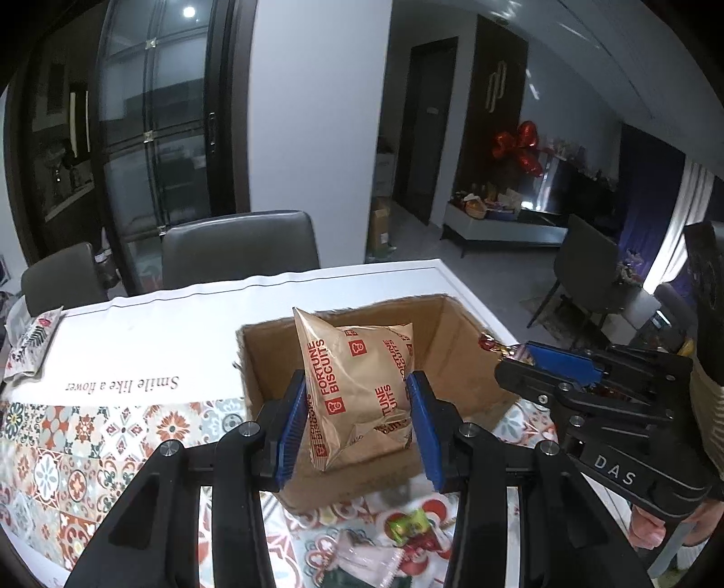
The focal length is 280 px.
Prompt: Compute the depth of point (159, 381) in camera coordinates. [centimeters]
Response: approximately 34.1 centimeters

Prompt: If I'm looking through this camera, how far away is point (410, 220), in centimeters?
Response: approximately 290.5 centimeters

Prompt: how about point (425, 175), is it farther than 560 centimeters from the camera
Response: no

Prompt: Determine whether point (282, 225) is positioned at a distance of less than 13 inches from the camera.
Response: no

